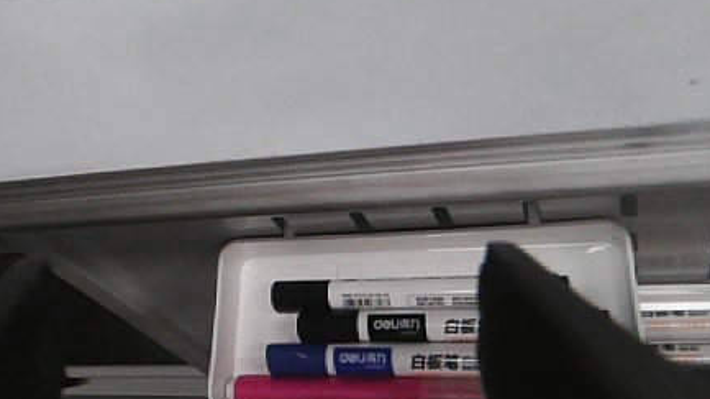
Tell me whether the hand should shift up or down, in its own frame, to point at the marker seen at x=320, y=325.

down

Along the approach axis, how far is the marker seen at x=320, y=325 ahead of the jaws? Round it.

approx. 24 centimeters

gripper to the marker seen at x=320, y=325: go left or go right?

right

